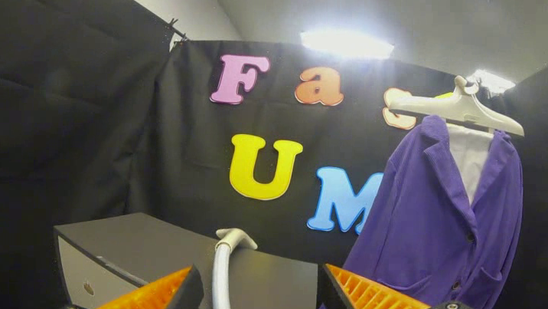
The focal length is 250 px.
Prompt: i need the depth for pixel [342, 115]
Report lengths in inches. Number only.
Response: 41.4

Prompt: How far is the purple jacket @ [438, 222] from me, looking through this camera (inches)? Number only.
Response: 15.6

Prompt: Determine the distance from the purple jacket @ [438, 222] to pixel [244, 105]. Report lengths in inches. Number only.
Response: 36.2

Prompt: In terms of distance from the camera, does pixel [342, 80] exceed pixel [268, 307]? Write 1 for yes and 0 for no.
Response: 1

Prompt: the depth at pixel [225, 89] (inches)? Number only.
Response: 43.1

Prompt: Camera-to-pixel [248, 297] range (inches)? Number only.
Response: 13.0

